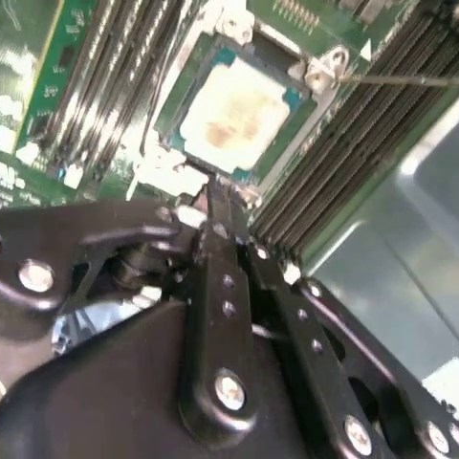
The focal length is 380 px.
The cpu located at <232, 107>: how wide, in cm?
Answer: My estimate is 4.3 cm.
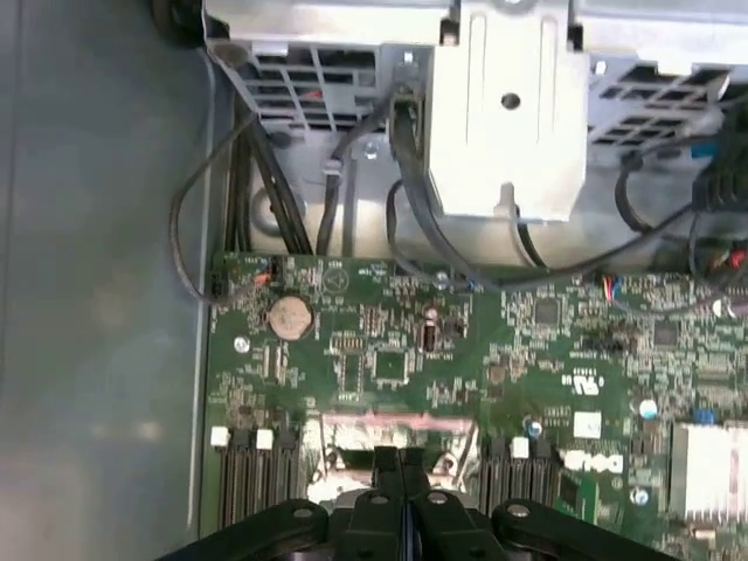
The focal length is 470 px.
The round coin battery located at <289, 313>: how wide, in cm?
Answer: My estimate is 2.0 cm.
